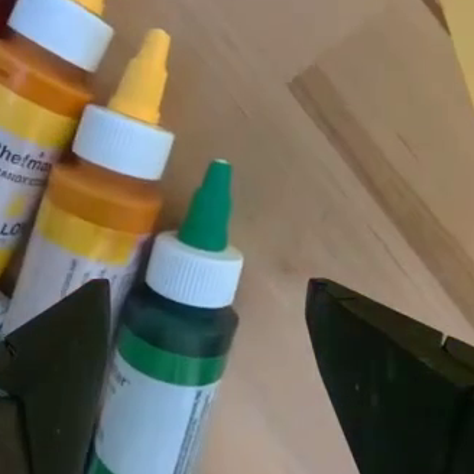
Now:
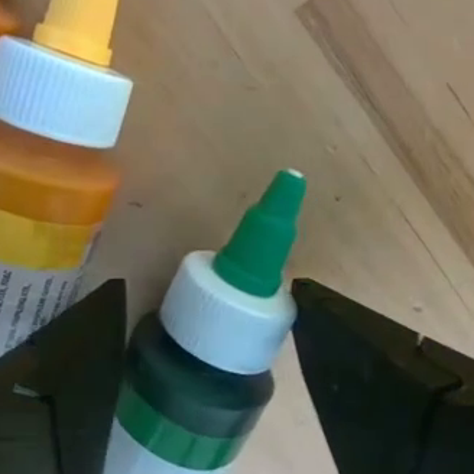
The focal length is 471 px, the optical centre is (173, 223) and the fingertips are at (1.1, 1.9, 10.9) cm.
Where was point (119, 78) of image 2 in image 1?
[164, 132]
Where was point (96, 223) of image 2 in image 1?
[143, 233]
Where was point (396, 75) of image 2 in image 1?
[362, 131]
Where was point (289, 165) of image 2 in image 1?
[286, 195]
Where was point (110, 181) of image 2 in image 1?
[155, 203]
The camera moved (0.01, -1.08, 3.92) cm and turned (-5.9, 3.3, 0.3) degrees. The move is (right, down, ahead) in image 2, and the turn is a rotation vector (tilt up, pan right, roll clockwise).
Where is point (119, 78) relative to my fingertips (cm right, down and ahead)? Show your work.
Same point in image 1: (164, 132)
Lens distortion: small
Corrected for the turn = (164, 132) rotated by (5.9, -3.3, -0.3) degrees = (136, 80)
Shift in x = 136 − 119 = 17 px
Pixels from centre = 136 − 173 = -37 px
Depth = (focal length × move right − pixels from centre × move ahead) / shift = (471 × 0.01 − (-37) × 3.92) / 17 = (4.71 − (-145.04)) / 17 = 149.75 / 17 = 8.8 cm
Right of the camera = (x − centre x) × depth / focal length = (119 − 173) × 8.8 / 471 = -1.0 cm
Down from the camera = (y − centre y) × depth / focal length = (78 − 223) × 8.8 / 471 = -2.7 cm
Offset = (right, down, depth) − fingertips = (-1.0, -2.7, 8.8) − (1.1, 1.9, 10.9) = (-2.1, -4.6, -2.1) cm
If I closed now, would that point be between the fingertips? no
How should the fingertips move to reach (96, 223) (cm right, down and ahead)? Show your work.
Same point in image 1: (143, 233)
Lens distortion: small
Corrected for the turn = (143, 233) rotated by (5.9, -3.3, -0.3) degrees = (115, 185)
Shift in y = 185 − 223 = -38 px
Pixels from centre = 185 − 223 = -38 px
Depth = (focal length × move down − pixels from centre × move ahead) / shift = (471 × (-1.08) − (-38) × 3.92) / (-38) = (-508.68 − (-148.96)) / (-38) = -359.72 / (-38) = 9.5 cm
Right of the camera = (x − centre x) × depth / focal length = (96 − 173) × 9.5 / 471 = -1.6 cm
Down from the camera = (y − centre y) × depth / focal length = (223 − 223) × 9.5 / 471 = 0.0 cm
Offset = (right, down, depth) − fingertips = (-1.6, 0.0, 9.5) − (1.1, 1.9, 10.9) = (-2.7, -1.9, -1.4) cm
If I closed now, would that point be between the fingertips? no
